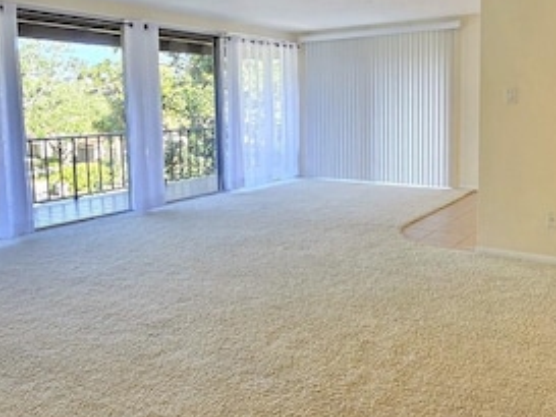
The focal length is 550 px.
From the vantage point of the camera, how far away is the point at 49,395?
240cm

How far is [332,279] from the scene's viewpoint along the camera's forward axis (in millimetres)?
3715

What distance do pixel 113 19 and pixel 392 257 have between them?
12.3ft

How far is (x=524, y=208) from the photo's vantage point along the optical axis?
3.96 meters

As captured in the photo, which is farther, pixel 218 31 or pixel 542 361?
pixel 218 31

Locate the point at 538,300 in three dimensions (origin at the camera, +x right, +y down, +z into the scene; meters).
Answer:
(1.56, 0.53, 3.23)

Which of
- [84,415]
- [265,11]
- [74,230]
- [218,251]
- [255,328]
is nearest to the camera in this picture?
[84,415]

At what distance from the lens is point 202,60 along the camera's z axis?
6.91 m

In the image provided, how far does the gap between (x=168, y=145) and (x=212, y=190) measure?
0.83 m

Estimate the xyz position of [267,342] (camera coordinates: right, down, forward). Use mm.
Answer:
(-36, 650, 2803)

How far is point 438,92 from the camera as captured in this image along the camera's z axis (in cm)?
684

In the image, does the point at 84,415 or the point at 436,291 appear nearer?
the point at 84,415

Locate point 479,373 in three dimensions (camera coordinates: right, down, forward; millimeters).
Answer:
(893, 707, 2421)

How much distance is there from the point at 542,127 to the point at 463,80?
3115 mm

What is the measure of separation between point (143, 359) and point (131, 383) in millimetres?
220

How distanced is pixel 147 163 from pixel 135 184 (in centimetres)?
26

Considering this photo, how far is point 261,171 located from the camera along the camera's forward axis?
7.57m

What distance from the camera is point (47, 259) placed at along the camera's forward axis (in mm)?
4397

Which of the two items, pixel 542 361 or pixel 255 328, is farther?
pixel 255 328

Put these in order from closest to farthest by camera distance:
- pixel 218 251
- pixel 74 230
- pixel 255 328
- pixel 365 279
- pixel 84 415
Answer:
pixel 84 415
pixel 255 328
pixel 365 279
pixel 218 251
pixel 74 230

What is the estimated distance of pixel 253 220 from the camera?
5.54 meters

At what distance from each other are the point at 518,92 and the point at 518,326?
1.82 m

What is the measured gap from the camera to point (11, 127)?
4871 millimetres
